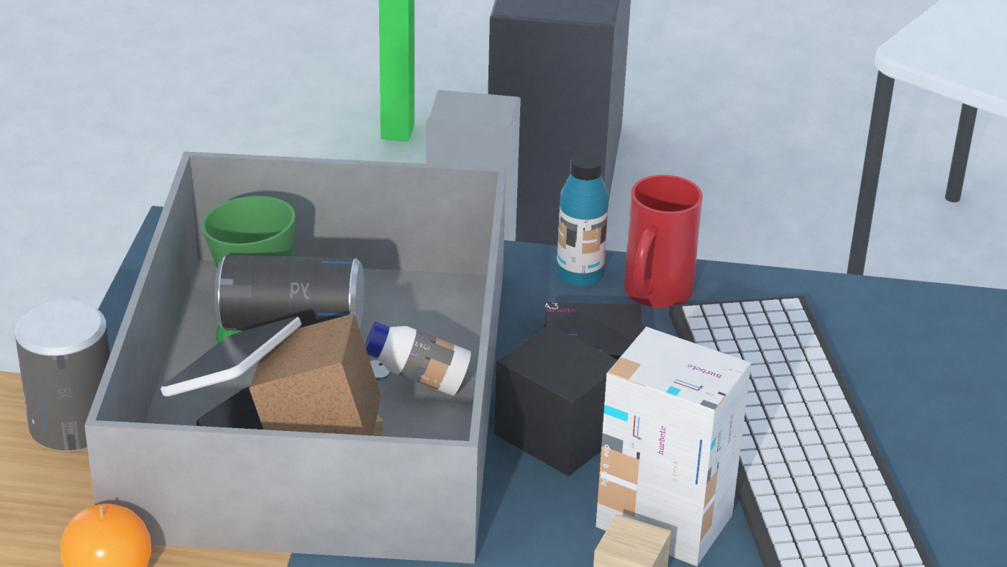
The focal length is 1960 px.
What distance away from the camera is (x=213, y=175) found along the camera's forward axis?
182.2 cm

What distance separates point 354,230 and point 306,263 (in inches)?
6.50

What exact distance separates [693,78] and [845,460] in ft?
7.813

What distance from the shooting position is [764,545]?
1.557 meters

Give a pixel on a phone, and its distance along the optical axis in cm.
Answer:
(231, 357), 154.5 cm

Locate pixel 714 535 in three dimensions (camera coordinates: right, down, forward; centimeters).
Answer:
(17.0, 20.3, 157.4)

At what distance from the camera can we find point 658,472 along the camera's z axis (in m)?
1.524

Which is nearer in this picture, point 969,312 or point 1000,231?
point 969,312

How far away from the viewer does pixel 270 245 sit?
1725 mm

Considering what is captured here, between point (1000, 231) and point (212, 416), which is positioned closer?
point (212, 416)

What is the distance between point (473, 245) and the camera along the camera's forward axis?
1.851 meters

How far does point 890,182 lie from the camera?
11.979 ft

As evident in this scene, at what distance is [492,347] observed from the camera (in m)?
1.690

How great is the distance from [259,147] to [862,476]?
224.3 centimetres

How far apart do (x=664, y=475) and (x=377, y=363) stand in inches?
13.29

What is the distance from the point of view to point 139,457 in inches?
59.29

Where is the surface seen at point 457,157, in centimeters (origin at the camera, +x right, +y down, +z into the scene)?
(-7.0, -19.5, 301.8)

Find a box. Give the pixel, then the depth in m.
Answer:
(672,440), 1.499 m

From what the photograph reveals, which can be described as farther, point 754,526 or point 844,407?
point 844,407
